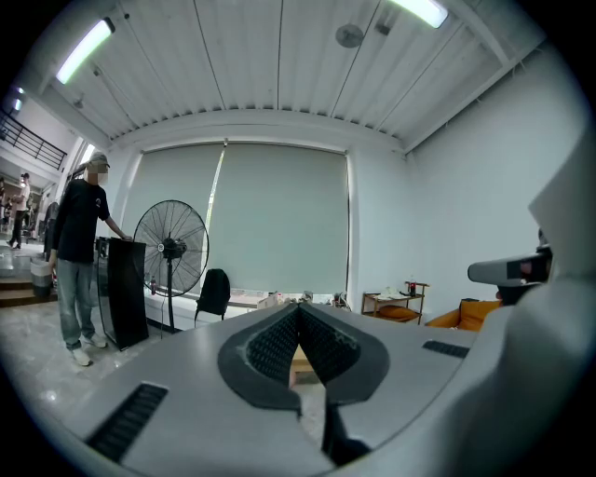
The image puts the spot at (230, 274) at a depth of 4.9 feet.
Seen from the camera, the spot at (319, 184) lies at a depth of 5.7 feet.
Straight-line distance, the spot at (273, 179) to the fan at (170, 247): 4.3 feet.
Seen from the camera, the fan at (170, 247) lies at a depth of 3.0 feet.
The camera is separated from the spot at (183, 142) by 5.1 feet.
Measured from the camera, the spot at (374, 138) is 5.4 feet away.
